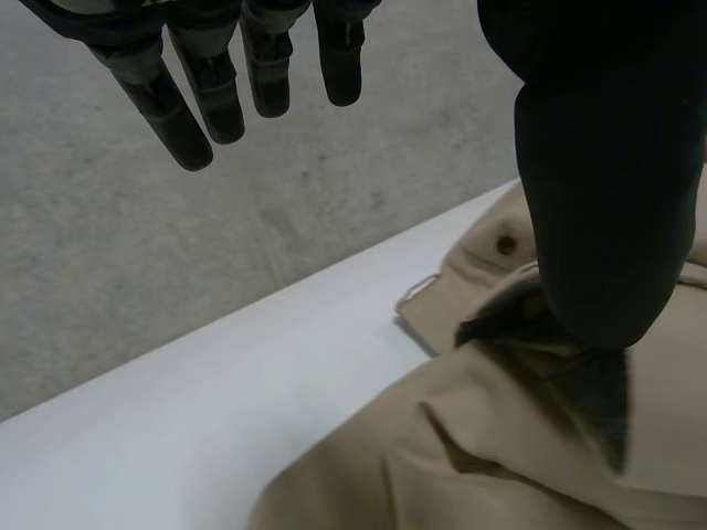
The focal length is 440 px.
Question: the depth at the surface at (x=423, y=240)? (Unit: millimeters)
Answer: Around 673 millimeters.

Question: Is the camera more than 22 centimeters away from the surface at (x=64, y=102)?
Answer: yes

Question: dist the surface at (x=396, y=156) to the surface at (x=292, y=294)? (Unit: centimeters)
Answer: Around 30.4 centimeters.

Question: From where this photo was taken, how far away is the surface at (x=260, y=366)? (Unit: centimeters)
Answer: Around 44.8 centimeters.

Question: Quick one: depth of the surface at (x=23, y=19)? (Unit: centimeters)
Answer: Maybe 49.4 centimeters.

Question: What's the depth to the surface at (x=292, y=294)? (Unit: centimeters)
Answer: 63.9 centimeters from the camera.

